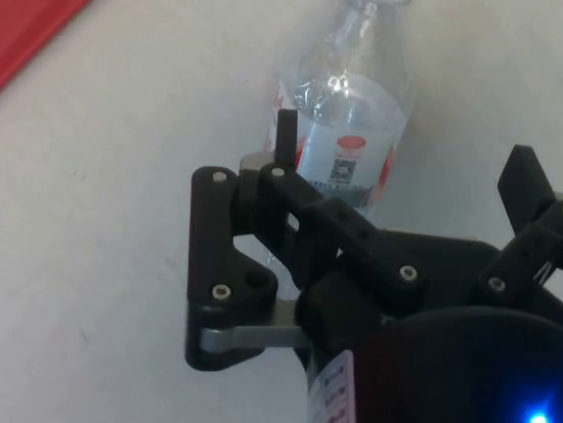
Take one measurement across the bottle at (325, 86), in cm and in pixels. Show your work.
Actual size: about 6.3 cm
Edge pixels: (280, 84), (409, 91)
Size in pixels = sqrt((409 - 280)^2 + (91 - 84)^2) = 129 px
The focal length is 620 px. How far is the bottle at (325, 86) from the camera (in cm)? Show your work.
Distance = focal length * actual size / size in pixels = 620 * 6.3 / 129 = 30.3 cm
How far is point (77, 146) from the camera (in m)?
0.353
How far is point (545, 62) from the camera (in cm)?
34.1
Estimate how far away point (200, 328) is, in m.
0.142
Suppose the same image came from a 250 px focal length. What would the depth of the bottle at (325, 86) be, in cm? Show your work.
Distance = focal length * actual size / size in pixels = 250 * 6.3 / 129 = 12.2 cm
